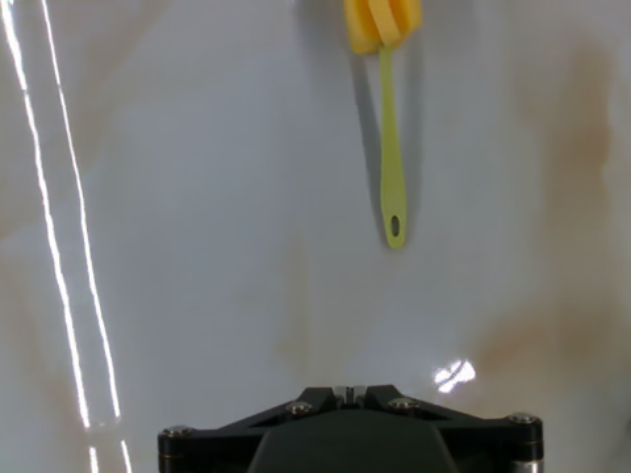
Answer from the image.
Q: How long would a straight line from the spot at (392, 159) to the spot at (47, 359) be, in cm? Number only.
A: 27.2
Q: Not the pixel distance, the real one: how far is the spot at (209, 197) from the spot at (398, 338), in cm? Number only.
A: 16.0
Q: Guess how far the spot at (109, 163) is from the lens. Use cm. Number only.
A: 41.8
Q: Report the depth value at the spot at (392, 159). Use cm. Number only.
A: 39.7
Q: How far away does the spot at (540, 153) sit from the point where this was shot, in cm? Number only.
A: 39.1
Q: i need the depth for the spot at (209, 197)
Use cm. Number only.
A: 41.1
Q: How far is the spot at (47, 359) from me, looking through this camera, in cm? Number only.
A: 42.0
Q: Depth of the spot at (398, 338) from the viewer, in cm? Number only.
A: 39.8
